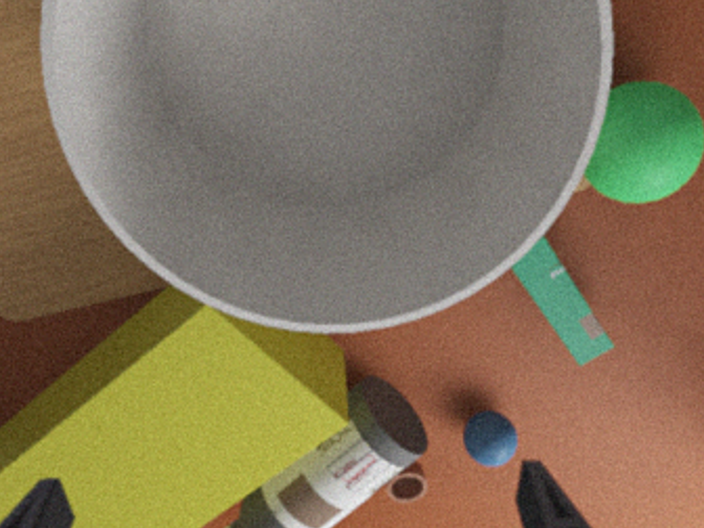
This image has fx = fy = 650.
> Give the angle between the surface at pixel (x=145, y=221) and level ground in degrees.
89
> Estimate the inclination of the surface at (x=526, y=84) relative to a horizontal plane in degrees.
86
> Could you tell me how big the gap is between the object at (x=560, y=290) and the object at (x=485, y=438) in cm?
7
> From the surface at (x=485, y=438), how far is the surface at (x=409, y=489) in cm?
9
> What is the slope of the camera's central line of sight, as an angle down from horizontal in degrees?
61
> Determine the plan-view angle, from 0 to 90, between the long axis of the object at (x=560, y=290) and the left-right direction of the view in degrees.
54
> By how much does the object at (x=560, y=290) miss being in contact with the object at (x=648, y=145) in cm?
4
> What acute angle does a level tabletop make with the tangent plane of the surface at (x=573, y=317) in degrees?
0
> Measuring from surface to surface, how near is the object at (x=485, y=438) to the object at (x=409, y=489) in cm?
4
